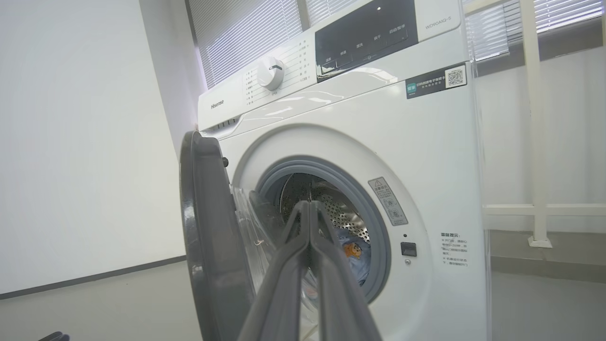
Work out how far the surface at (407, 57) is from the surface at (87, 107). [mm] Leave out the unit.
1683
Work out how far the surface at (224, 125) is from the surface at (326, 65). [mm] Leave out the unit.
271
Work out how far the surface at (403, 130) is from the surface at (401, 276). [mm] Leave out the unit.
230
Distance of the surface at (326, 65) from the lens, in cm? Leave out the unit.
34.0
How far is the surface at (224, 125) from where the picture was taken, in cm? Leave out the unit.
51.1
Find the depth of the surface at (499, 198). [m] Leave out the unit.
1.002
